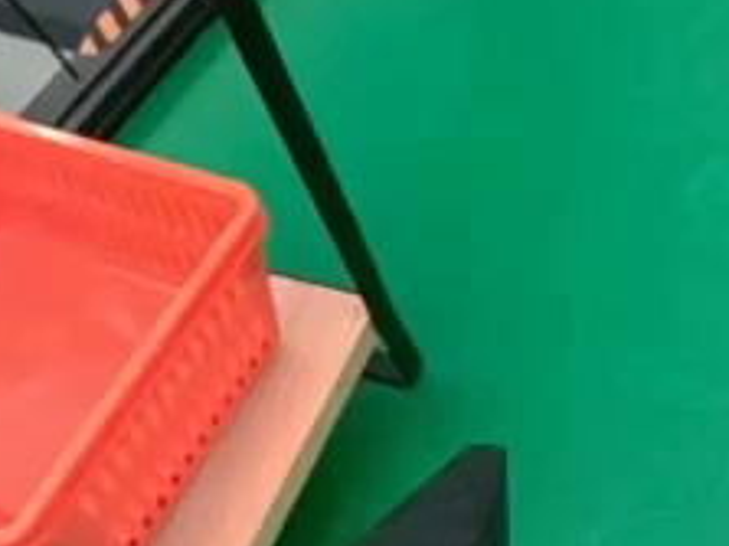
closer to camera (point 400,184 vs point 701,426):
point 701,426
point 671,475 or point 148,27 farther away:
point 148,27
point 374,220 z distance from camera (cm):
43
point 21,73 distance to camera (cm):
201
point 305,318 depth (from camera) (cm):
35
